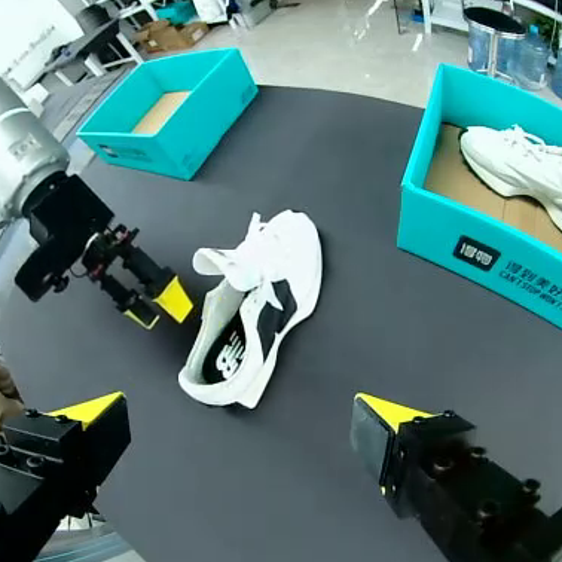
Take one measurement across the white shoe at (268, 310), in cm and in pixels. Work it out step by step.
Real span ≈ 14.0 cm
Endpoints: (204, 302), (308, 315)
Span in the image = sqrt((308 - 204)^2 + (315 - 302)^2) = 105 px
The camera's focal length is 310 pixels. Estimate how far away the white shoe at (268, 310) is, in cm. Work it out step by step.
Distance = focal length * real span / span in the image = 310 * 14.0 / 105 = 41.3 cm
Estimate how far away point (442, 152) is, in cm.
42.1
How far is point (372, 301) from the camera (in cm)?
40.0
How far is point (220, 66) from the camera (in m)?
0.530
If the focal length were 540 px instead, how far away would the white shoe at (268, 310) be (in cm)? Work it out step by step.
Distance = focal length * real span / span in the image = 540 * 14.0 / 105 = 72.0 cm
